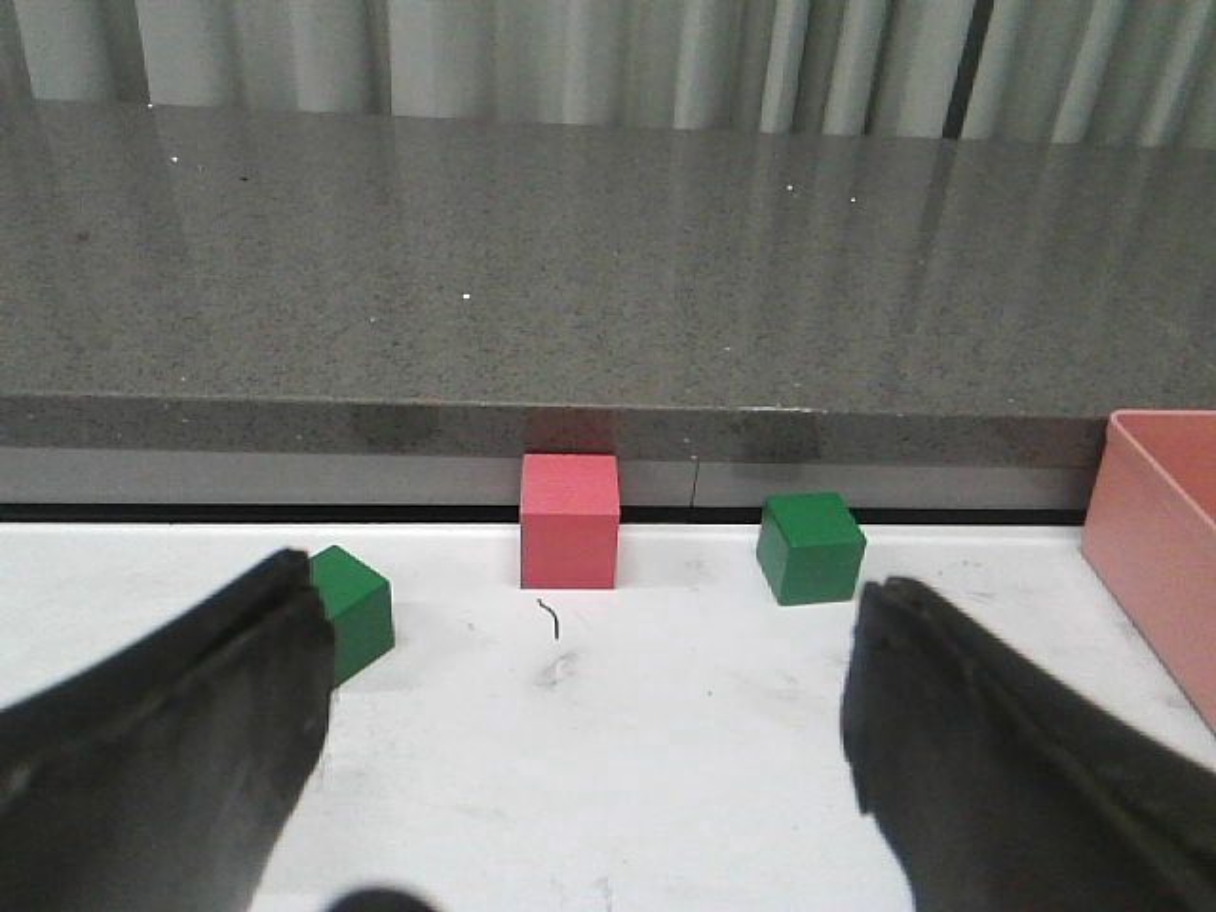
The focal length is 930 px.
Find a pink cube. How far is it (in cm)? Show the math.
Position in the image: (572, 493)
Endpoints: (570, 455), (570, 588)
Apparent size = 588 - 455 = 133 px
Real size: about 8.3 cm
Distance = focal length * real size / apparent size = 930 * 8.3 / 133 = 58.0 cm
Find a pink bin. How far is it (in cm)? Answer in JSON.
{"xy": [1150, 523], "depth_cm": 55.1}
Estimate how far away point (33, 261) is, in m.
0.715
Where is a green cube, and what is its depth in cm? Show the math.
Position in the image: (812, 542)
Endpoints: (807, 492), (814, 601)
Apparent size = sqrt((814 - 807)^2 + (601 - 492)^2) = 109 px
Real size: about 6.6 cm
Distance = focal length * real size / apparent size = 930 * 6.6 / 109 = 56.3 cm
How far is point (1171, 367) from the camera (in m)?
0.665
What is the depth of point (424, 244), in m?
0.782
